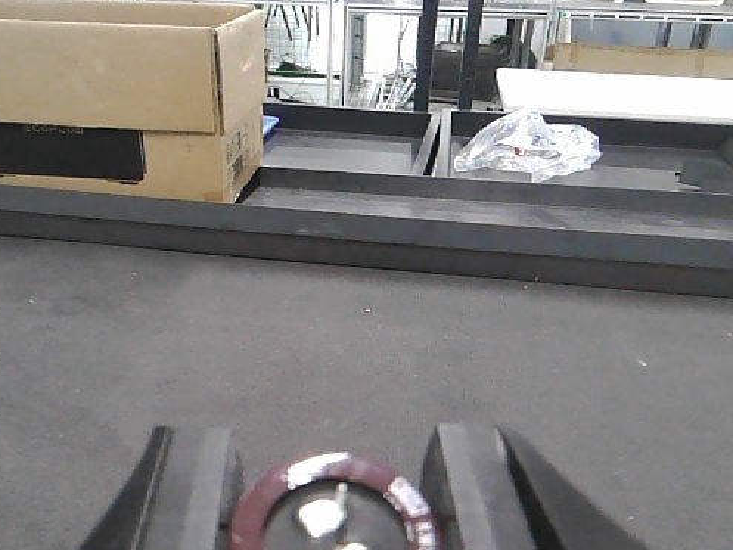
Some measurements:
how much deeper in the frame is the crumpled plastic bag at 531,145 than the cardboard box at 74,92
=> About 655 mm
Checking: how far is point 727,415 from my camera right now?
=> About 730 mm
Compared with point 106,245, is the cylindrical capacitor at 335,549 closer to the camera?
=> Yes
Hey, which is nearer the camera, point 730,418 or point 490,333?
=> Point 730,418
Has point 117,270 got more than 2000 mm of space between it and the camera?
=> No
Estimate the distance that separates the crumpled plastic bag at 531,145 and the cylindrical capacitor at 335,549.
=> About 1547 mm
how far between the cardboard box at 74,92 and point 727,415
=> About 827 mm
